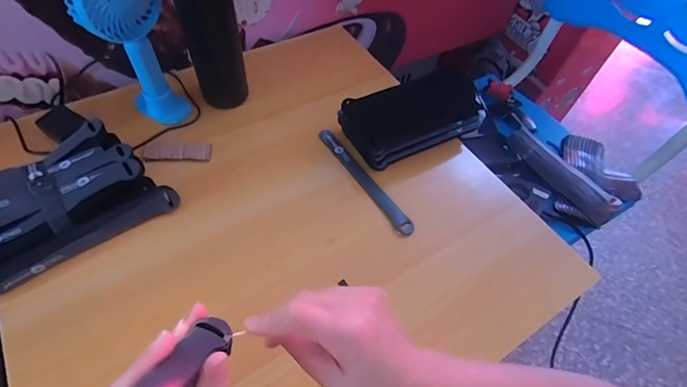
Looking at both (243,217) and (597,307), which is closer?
(243,217)

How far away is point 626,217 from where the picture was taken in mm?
1314

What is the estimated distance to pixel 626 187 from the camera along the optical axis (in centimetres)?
68.6

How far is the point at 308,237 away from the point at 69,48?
0.464 meters

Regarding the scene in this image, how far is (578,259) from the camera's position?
486 mm

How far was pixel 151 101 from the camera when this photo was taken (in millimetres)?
567

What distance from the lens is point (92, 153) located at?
1.580 feet

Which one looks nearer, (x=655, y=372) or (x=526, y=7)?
(x=655, y=372)

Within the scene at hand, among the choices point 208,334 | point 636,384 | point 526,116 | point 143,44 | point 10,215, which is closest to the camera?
point 208,334

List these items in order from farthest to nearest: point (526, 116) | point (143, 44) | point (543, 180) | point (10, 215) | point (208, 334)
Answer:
point (526, 116) → point (543, 180) → point (143, 44) → point (10, 215) → point (208, 334)

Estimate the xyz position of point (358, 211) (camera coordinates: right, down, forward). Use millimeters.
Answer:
(19, 23, 484)

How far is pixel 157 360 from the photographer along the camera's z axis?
19.7 centimetres

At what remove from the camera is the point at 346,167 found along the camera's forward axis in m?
0.533

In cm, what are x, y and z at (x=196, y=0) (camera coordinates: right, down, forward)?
(-18.8, -24.6, 48.6)

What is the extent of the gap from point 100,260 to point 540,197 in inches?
24.55

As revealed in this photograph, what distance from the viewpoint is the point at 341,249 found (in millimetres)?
462

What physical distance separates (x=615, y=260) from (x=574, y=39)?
67.8cm

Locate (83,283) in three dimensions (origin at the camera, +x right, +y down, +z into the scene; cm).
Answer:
(-27.3, 9.5, 40.0)

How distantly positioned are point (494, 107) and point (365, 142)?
0.397 metres

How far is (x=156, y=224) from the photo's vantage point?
46.0cm

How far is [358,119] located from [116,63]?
413 millimetres

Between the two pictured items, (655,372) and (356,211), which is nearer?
(356,211)

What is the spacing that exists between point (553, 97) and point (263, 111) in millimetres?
982
